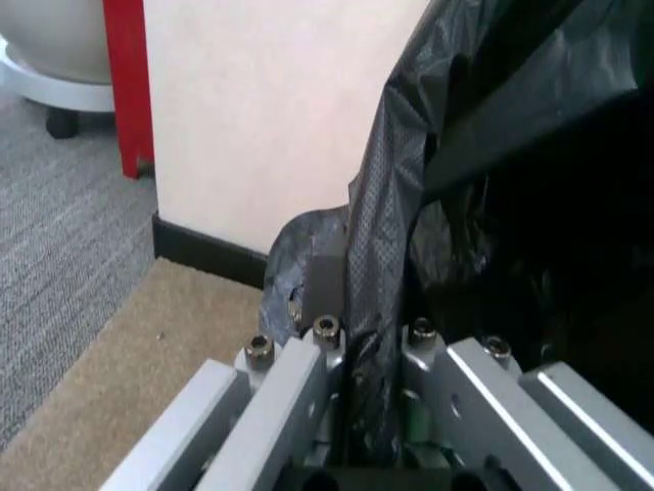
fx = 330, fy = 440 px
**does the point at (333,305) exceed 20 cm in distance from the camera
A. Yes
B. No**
B

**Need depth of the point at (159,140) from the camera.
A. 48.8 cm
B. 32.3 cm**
A

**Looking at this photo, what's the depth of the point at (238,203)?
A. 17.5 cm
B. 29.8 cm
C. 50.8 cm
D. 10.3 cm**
C

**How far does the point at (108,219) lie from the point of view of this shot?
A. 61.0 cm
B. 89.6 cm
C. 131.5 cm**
A

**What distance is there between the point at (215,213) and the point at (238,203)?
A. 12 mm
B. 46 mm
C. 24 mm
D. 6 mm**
B

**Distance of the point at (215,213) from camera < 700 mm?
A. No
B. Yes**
B

